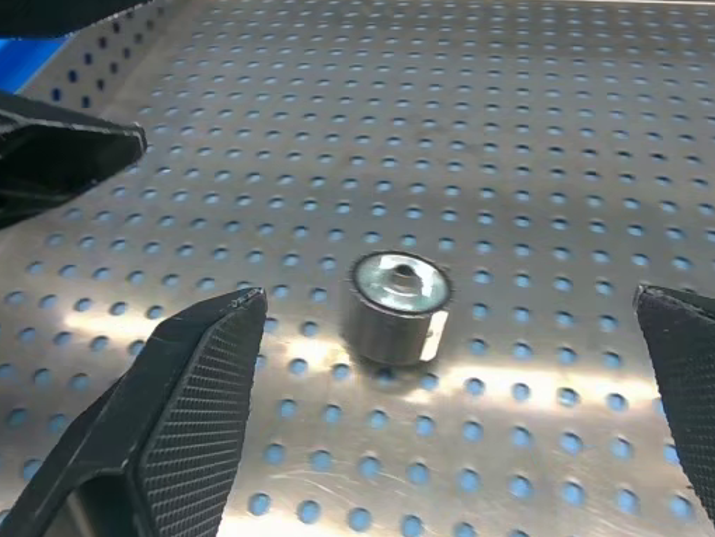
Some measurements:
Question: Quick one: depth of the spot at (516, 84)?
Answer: 310 millimeters

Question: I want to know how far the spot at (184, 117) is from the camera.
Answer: 317 millimeters

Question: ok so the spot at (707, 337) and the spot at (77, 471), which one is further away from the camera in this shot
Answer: the spot at (707, 337)

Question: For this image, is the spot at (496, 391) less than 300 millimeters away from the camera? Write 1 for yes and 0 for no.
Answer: 1

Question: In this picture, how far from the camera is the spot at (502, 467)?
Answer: 180 millimeters

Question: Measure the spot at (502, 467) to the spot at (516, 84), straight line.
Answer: 219 millimeters

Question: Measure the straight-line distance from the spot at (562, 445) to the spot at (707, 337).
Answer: 117 millimeters

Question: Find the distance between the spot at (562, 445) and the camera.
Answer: 184 millimeters

